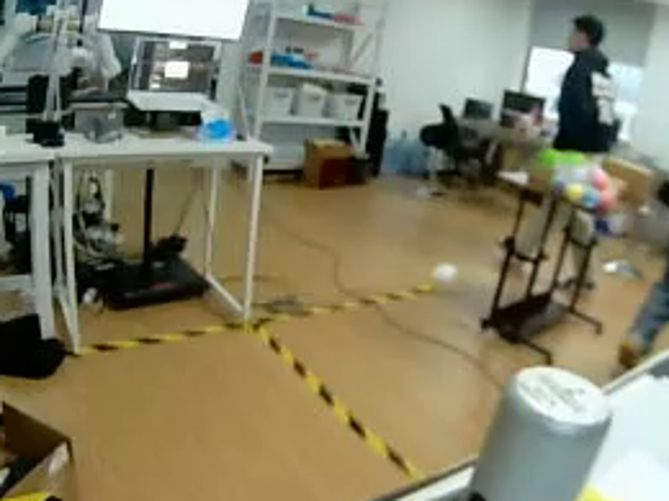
- depth check: the grey cylindrical inspection probe at 536,453 vs the spot at pixel 42,412, which is farther
Options: the spot at pixel 42,412 | the grey cylindrical inspection probe at 536,453
- the spot at pixel 42,412
- What's the depth of the spot at pixel 423,245 in this frame?
Options: 11.7 feet | 17.5 feet
- 11.7 feet
- farther from camera: the spot at pixel 515,70 than the spot at pixel 6,11?
Options: No | Yes
- Yes
- how far away is the spot at pixel 366,109 from the grey cylindrical inspection probe at 536,453
Options: 23.8 feet | 16.3 feet | 11.1 feet | 7.6 feet
- 16.3 feet
- Report the depth value at the spot at pixel 443,222.
Options: 13.8 feet | 7.7 feet
- 13.8 feet
- I want to know how far the spot at pixel 366,109 is from the camera.
Options: 8.3 feet | 31.6 feet | 16.2 feet
- 16.2 feet
